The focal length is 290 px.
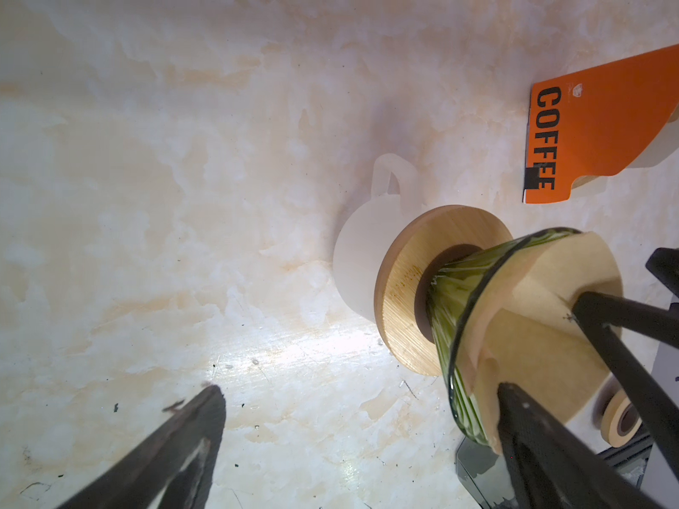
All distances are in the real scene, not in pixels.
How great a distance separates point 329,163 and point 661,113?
23.9cm

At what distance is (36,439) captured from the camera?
209mm

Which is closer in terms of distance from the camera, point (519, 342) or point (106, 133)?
point (519, 342)

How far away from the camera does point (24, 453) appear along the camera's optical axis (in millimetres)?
209

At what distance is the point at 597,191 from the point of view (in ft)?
1.07

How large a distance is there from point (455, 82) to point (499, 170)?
9.4 cm

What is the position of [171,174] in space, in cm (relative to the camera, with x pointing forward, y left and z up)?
(19.3, 11.0, 5.0)

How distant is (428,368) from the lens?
0.565ft

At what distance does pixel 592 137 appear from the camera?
22.3 cm

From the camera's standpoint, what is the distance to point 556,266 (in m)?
0.12

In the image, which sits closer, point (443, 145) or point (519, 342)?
point (519, 342)

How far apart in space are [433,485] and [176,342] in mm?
341

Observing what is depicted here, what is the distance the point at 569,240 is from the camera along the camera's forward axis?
0.335 ft

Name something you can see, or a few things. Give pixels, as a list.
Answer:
- glass dripper [458,303]

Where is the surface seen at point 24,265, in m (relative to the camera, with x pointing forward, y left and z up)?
(0.184, 0.187, -0.006)

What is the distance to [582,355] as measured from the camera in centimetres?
13.3

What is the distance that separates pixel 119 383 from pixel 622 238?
57.9 cm

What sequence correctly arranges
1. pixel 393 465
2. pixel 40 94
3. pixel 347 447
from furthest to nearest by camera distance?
1. pixel 393 465
2. pixel 347 447
3. pixel 40 94
